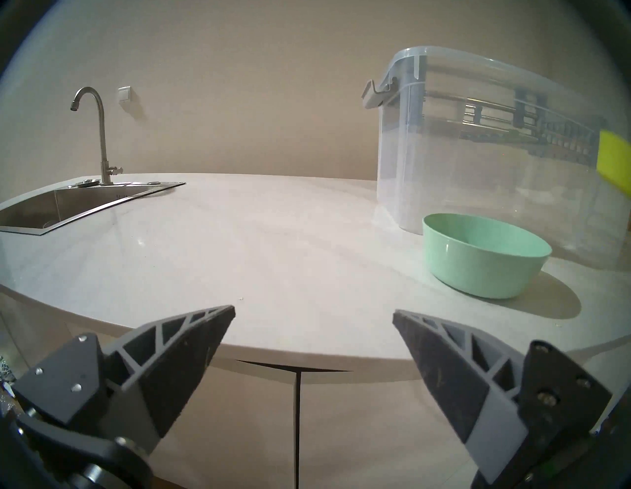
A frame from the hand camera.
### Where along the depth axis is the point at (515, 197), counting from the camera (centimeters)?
29.6 cm

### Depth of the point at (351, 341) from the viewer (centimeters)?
14.0 cm

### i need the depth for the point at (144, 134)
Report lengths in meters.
1.100 m

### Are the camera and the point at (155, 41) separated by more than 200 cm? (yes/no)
no

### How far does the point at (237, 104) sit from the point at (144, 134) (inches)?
20.7 in

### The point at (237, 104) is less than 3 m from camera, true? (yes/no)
yes

